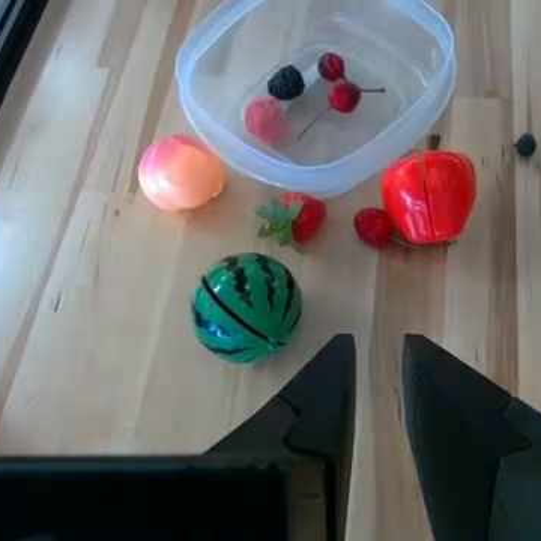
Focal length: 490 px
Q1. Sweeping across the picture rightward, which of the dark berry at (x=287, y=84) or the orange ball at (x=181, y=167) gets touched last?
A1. the dark berry

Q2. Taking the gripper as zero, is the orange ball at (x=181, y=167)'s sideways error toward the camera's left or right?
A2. left

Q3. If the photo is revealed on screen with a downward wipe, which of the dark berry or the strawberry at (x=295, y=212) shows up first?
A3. the dark berry

